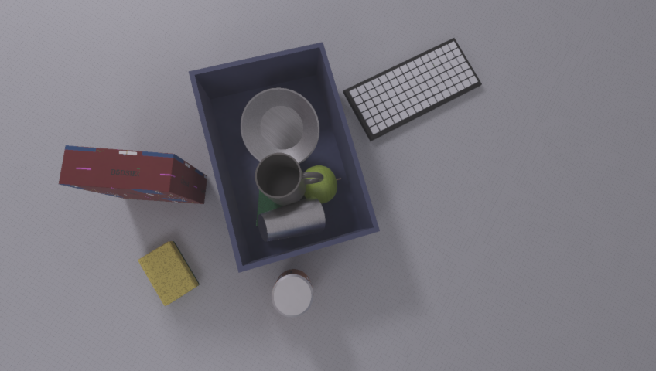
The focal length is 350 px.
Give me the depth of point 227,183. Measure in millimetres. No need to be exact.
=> Approximately 677 mm.
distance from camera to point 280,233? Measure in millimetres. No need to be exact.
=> Depth: 613 mm.
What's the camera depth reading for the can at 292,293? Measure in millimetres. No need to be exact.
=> It's roughly 613 mm from the lens.
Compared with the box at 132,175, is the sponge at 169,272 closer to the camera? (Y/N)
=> N.
